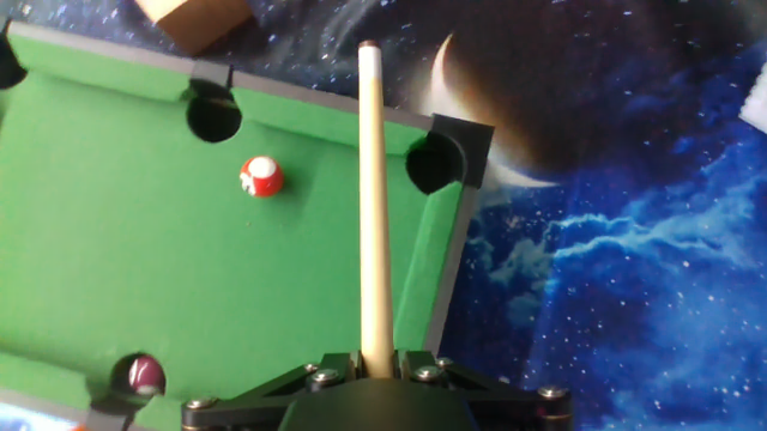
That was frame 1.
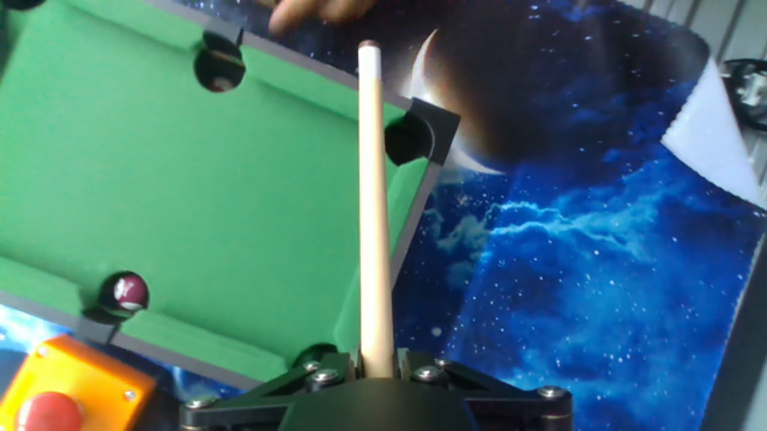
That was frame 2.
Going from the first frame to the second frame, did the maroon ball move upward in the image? Yes.
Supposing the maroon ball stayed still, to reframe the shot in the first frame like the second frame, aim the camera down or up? Down.
